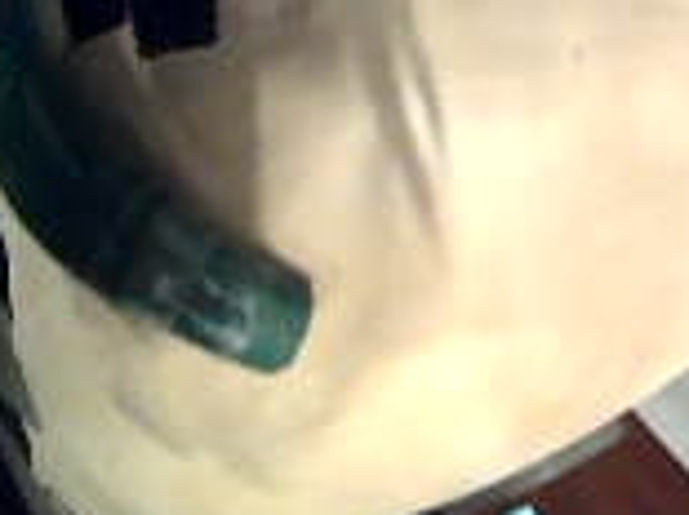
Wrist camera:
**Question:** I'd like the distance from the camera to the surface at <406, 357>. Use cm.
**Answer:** about 12.8 centimeters

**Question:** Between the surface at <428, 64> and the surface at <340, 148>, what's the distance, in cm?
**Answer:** about 3.4 centimeters

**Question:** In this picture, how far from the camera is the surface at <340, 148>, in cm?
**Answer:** about 9.7 centimeters

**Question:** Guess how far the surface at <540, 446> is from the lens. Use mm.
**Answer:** about 160 millimeters

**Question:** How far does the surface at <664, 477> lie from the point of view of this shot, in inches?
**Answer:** about 28.9 inches

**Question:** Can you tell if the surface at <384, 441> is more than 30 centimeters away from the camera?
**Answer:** no

